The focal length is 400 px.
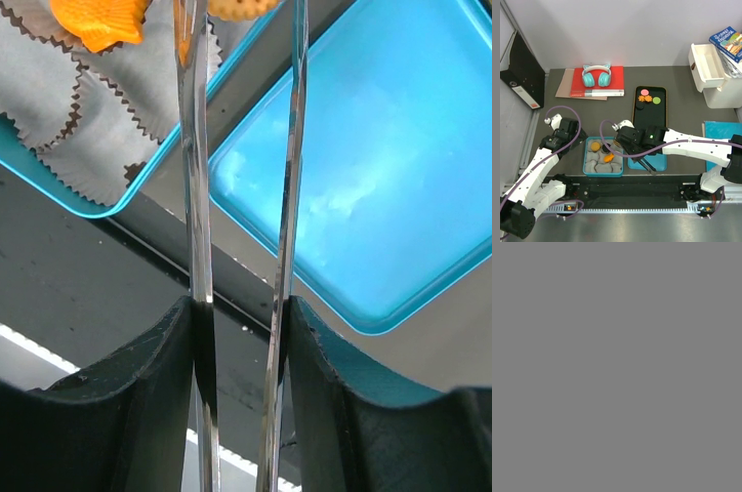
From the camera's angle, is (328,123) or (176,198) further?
(176,198)

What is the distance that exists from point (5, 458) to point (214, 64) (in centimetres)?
21.1

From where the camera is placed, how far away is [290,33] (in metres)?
0.23

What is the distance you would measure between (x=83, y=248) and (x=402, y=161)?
0.23 m

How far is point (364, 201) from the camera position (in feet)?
0.89

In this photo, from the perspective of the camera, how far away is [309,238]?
0.924 feet

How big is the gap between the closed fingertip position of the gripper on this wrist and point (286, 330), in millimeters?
19

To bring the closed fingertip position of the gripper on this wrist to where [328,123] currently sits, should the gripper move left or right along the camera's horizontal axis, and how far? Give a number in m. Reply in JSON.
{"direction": "right", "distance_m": 0.052}

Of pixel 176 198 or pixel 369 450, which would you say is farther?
pixel 176 198

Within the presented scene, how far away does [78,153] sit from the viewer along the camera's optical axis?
0.771 ft

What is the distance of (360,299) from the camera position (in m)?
0.30

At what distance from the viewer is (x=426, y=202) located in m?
0.27

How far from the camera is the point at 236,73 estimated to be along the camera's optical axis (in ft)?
0.79

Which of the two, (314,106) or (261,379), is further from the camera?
(261,379)

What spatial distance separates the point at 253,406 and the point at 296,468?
0.273ft

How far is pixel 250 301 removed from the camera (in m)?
0.31

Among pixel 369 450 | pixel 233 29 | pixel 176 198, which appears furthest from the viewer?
pixel 176 198

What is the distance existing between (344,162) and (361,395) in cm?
21.8

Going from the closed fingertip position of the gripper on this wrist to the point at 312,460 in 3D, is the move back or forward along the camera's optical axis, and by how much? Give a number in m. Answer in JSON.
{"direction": "back", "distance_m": 0.062}

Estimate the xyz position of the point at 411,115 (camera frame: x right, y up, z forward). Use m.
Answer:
(0.103, 0.081, 0.247)

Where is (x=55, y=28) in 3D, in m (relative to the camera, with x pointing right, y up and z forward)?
(-0.099, 0.113, 0.209)

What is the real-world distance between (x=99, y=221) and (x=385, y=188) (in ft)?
0.65

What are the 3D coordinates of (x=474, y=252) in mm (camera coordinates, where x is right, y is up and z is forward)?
(165, -5, 284)

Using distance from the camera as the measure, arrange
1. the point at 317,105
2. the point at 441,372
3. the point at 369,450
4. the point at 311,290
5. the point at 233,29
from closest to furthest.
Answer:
the point at 369,450
the point at 233,29
the point at 317,105
the point at 311,290
the point at 441,372

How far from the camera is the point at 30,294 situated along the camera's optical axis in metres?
0.30

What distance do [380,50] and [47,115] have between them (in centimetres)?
19.4

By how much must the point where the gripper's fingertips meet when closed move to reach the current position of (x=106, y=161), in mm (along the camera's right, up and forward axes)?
(-80, 71, 87)
